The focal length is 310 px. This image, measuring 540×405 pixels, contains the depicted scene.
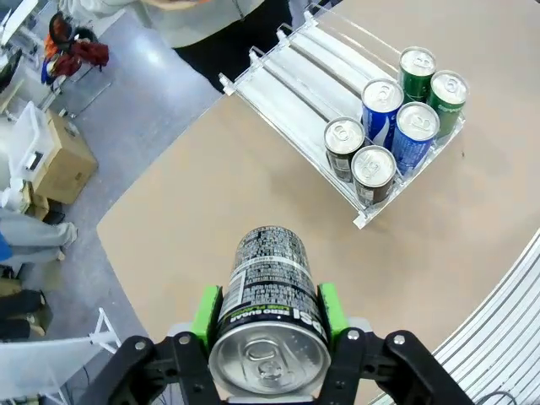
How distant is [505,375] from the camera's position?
40.9 cm

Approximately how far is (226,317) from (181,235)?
1.463ft

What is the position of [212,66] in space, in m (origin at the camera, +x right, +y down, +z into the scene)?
(-0.164, -0.386, 0.774)

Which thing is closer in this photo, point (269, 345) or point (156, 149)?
point (269, 345)

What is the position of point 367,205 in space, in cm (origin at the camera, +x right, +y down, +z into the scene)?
(14.1, 0.0, 43.1)

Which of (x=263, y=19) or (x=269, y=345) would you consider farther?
(x=263, y=19)

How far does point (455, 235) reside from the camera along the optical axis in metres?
0.40

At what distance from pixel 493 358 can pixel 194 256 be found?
2.037 feet

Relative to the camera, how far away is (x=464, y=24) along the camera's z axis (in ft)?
1.51

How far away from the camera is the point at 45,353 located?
40.73 inches

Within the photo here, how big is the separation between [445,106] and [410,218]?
0.586 feet

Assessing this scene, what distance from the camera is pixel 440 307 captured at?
0.39 metres

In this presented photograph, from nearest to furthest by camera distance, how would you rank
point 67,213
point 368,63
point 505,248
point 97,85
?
point 505,248 → point 368,63 → point 67,213 → point 97,85

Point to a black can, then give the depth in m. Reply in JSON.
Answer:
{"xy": [268, 273], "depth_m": 0.135}

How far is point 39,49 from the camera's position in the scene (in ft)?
9.86

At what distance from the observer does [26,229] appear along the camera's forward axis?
137.7 cm

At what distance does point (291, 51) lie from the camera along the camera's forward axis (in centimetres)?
55.3

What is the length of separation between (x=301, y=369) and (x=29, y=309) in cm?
237.6
